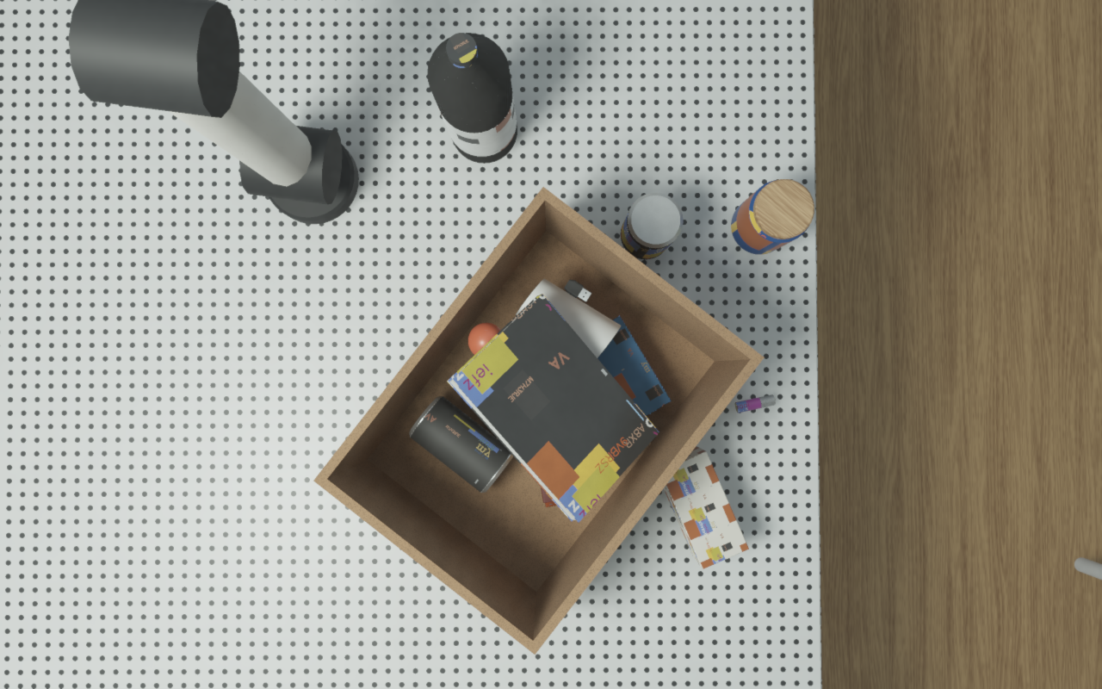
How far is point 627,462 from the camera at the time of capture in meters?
1.04

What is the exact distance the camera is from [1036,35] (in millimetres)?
1857

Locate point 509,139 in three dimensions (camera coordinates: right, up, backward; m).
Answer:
(-0.052, 0.258, -1.158)

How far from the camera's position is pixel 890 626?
1824 millimetres

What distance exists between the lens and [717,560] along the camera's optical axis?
3.681 ft

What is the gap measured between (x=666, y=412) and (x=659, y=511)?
0.13 m

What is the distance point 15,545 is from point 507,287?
724 millimetres

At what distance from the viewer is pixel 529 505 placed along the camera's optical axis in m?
1.20

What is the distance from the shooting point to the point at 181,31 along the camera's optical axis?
2.253ft

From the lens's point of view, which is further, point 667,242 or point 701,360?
point 701,360

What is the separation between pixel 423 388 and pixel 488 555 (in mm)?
232

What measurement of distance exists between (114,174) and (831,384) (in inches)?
52.38

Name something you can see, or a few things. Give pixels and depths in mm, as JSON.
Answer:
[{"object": "battery", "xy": [755, 403], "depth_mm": 1190}, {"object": "can", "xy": [461, 443], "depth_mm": 1134}]

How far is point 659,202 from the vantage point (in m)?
1.09

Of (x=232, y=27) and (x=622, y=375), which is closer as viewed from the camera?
(x=232, y=27)

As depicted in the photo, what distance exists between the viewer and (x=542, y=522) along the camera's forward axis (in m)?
1.20

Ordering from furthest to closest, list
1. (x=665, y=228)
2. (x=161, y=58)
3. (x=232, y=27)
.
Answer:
(x=665, y=228) → (x=232, y=27) → (x=161, y=58)

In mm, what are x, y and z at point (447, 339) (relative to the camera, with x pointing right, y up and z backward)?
(-121, 6, -1075)
